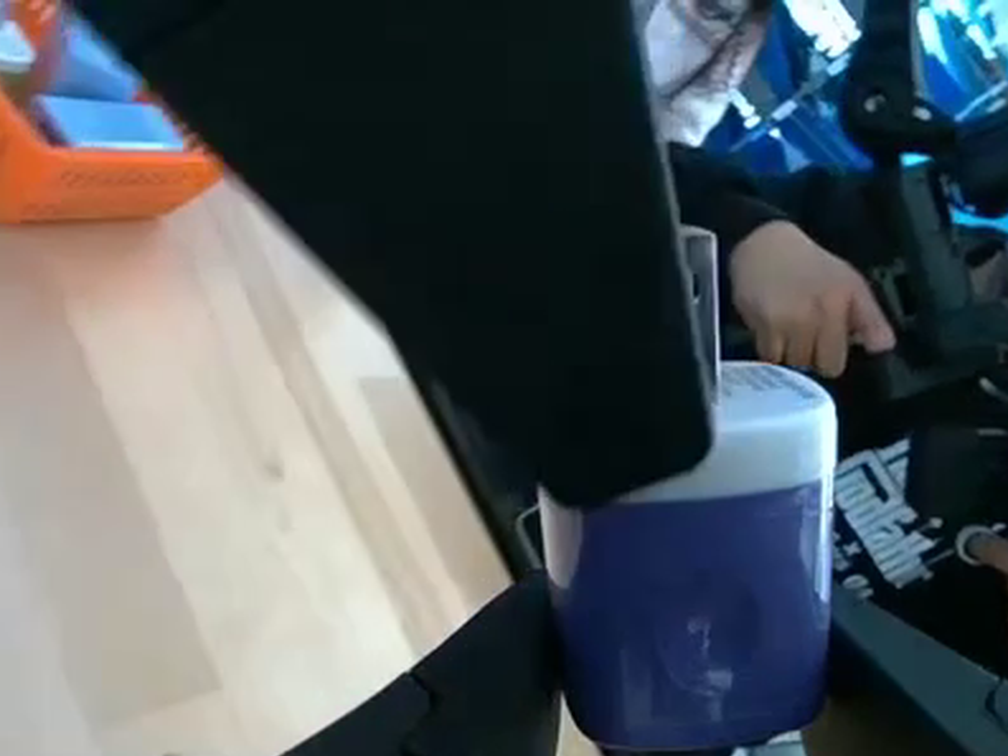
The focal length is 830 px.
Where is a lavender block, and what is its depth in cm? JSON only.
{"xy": [696, 572], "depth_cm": 7.5}
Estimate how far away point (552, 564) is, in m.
0.080
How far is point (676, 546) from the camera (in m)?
0.074
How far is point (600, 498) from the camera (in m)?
0.070
